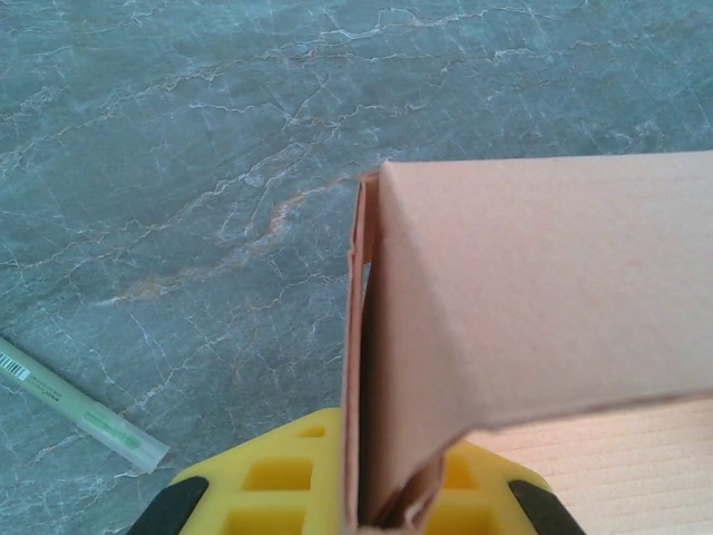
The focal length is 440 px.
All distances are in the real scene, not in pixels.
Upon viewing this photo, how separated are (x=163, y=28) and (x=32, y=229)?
0.139 metres

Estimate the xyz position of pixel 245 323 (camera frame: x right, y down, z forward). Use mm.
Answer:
(-54, 28, 226)

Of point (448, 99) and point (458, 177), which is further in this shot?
point (448, 99)

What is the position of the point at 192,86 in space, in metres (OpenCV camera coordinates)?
(-0.092, -0.106, 0.253)

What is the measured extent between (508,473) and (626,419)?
4.27 inches

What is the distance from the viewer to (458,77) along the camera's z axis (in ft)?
1.024

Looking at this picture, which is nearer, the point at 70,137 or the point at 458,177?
the point at 458,177

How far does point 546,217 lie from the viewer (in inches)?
3.02

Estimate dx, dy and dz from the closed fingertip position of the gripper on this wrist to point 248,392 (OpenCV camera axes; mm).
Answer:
(-52, 27, 124)

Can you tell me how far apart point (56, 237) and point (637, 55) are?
1.507 ft

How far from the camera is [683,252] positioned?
0.234 feet

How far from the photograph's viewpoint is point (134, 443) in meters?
0.193

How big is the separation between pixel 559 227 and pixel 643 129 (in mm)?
359

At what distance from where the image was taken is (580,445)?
14.2cm

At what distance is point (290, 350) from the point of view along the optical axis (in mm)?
228

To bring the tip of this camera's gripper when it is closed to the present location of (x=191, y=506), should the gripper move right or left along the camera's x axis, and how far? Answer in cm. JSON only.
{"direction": "left", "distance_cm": 2.2}

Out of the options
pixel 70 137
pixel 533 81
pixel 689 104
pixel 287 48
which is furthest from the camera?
pixel 689 104

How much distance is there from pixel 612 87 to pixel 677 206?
1.131ft

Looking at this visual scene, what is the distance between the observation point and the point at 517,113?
1.046ft

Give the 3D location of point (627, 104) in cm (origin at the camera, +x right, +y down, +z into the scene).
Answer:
(22.7, -13.5, 35.6)

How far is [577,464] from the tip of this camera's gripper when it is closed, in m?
0.093

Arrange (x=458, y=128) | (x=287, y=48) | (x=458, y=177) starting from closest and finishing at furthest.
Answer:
(x=458, y=177)
(x=287, y=48)
(x=458, y=128)

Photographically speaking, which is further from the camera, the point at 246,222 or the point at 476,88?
the point at 476,88

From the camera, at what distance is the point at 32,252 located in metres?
0.207

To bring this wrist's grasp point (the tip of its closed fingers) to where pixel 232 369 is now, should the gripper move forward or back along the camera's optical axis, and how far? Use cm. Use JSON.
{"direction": "forward", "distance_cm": 12.4}

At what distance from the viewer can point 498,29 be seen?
33.8cm

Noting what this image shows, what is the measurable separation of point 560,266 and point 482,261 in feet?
0.040
